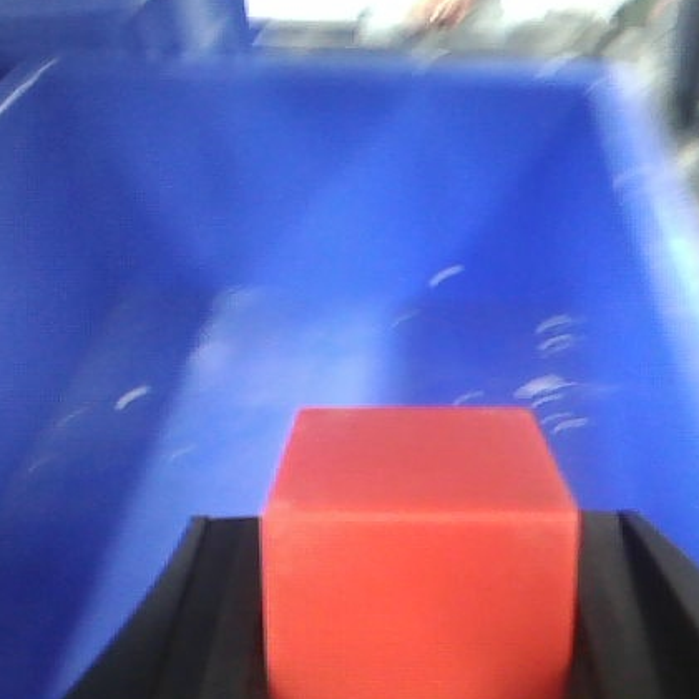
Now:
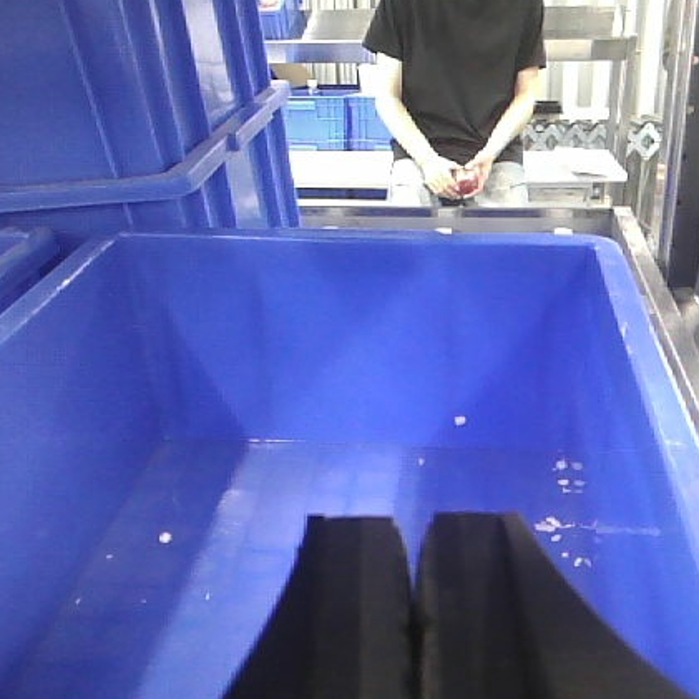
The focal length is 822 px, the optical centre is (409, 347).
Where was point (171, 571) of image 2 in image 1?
[136, 434]
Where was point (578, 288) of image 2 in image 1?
[575, 125]
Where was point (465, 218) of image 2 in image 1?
[446, 56]
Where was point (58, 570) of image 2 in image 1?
[13, 433]
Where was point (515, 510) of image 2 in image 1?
[499, 368]
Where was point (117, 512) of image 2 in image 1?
[75, 371]
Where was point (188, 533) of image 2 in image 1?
[153, 394]
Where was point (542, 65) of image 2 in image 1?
out of view
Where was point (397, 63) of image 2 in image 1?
out of view
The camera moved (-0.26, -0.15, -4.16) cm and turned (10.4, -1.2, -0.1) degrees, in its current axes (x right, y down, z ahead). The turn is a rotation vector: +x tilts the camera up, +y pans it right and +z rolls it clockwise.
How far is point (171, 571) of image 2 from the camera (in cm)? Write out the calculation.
Same point in image 1: (136, 434)
Lens distortion: small
Without the rotation = (136, 434) rotated by (-10.4, 1.2, 0.1) degrees = (145, 588)
Shift in x = 145 - 171 = -26 px
Pixels from centre = 145 - 409 = -264 px
Depth = (focal length * move right - pixels from centre * move ahead) / shift = (822 * (-0.26) - (-264) * (-4.16)) / (-26) = (-213.72 - 1098.24) / (-26) = -1311.96 / (-26) = 50.5 cm
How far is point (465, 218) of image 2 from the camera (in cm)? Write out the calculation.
Same point in image 1: (446, 56)
Lens distortion: small
Without the rotation = (446, 56) rotated by (-10.4, 1.2, 0.1) degrees = (462, 215)
Shift in x = 462 - 465 = -3 px, too small to triangulate
Depth ~ 104.2 cm
